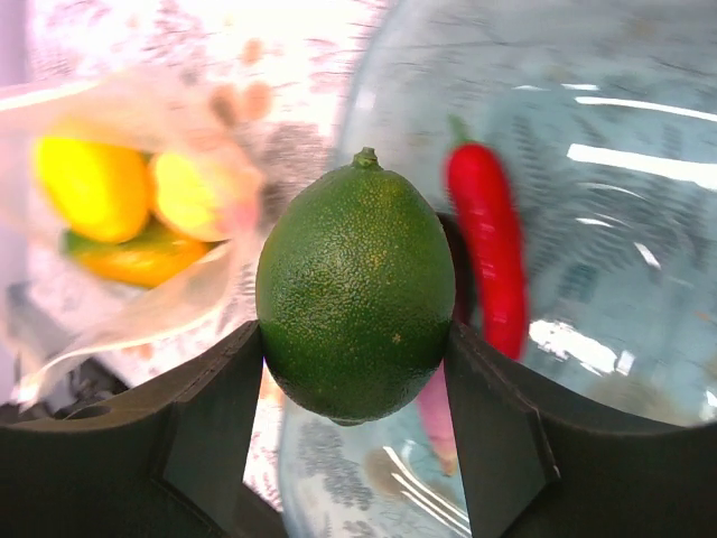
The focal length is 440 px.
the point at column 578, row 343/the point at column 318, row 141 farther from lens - the point at column 318, row 141
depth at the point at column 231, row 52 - 36.2 cm
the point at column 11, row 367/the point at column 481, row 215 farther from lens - the point at column 11, row 367
